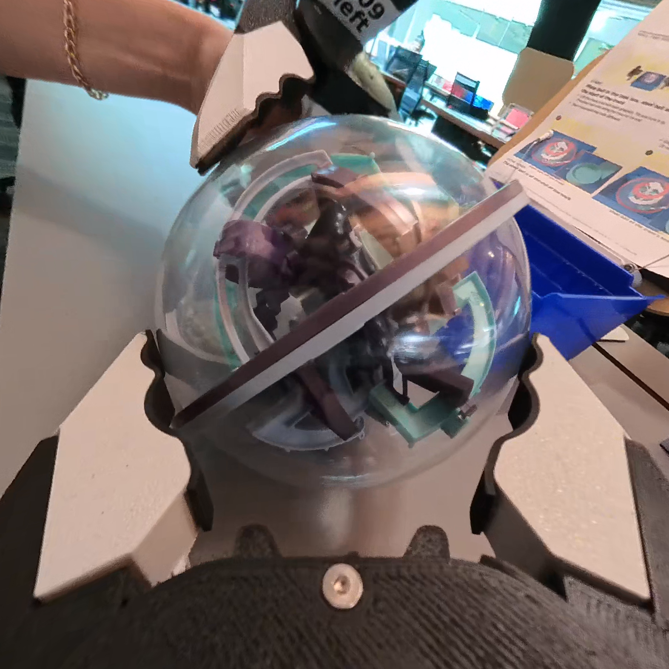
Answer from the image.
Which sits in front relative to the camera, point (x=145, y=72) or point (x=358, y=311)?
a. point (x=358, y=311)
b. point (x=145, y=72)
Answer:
a
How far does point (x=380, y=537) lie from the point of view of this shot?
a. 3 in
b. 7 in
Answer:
b
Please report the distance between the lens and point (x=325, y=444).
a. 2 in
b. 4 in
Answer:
b
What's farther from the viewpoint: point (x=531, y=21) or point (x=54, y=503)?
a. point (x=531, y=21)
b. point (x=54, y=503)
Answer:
a
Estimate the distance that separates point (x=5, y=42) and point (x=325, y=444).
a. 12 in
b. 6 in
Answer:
a
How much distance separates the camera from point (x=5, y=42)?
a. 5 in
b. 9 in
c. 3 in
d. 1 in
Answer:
b
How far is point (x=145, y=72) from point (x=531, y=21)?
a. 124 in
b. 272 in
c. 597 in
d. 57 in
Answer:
b
